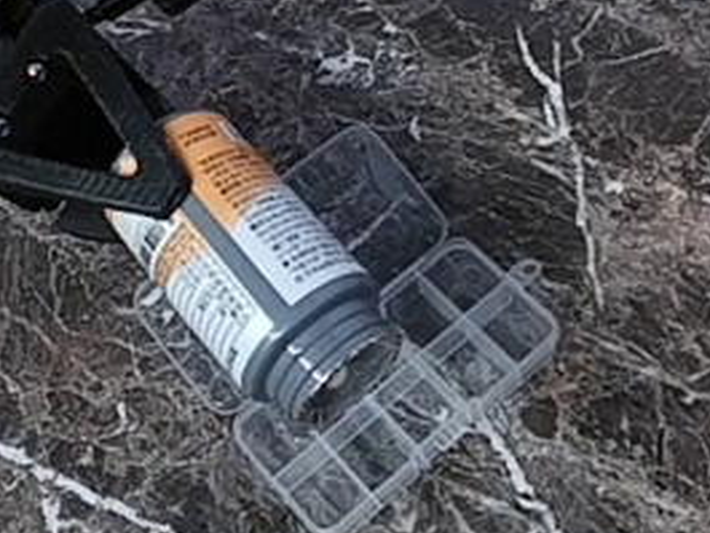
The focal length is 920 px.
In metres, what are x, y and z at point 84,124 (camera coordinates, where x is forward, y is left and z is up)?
(0.308, 0.095, 0.048)

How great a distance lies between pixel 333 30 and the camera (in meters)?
0.491

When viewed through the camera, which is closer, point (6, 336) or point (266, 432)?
point (266, 432)

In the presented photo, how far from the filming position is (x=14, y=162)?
27.9 centimetres

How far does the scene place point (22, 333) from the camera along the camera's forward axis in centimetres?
43.0

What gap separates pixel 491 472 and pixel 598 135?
17.3 cm

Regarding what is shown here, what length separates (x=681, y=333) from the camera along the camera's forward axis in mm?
363

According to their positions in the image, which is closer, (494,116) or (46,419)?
(46,419)

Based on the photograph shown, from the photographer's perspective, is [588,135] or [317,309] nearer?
[317,309]

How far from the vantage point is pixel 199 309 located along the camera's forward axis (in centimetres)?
27.7

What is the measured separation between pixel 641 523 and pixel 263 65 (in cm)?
30.4

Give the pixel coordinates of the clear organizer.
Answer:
[475,328]

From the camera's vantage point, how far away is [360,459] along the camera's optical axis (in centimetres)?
36.4

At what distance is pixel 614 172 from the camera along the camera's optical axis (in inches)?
16.13

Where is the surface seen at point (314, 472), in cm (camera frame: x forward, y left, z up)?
(36.4, 1.7, -8.2)

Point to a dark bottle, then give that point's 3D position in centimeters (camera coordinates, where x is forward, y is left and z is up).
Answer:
(245, 274), at (26.9, 3.2, -0.2)

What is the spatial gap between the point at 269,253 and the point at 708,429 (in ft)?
0.627

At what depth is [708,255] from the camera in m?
0.379

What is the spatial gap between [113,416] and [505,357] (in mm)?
173
